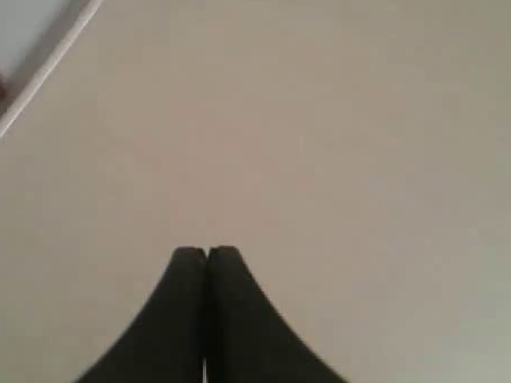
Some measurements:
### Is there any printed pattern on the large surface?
No, it looks plain

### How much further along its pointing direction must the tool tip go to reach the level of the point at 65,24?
0.254 meters along the approach axis.

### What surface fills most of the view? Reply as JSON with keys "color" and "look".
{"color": "beige", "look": "plain and smooth"}

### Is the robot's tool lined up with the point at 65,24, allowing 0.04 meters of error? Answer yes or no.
No

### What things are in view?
A plain pale surface with a light strip along its edge, a small reddish-brown bit at the left edge, and the dark gripper fingers at the bottom.

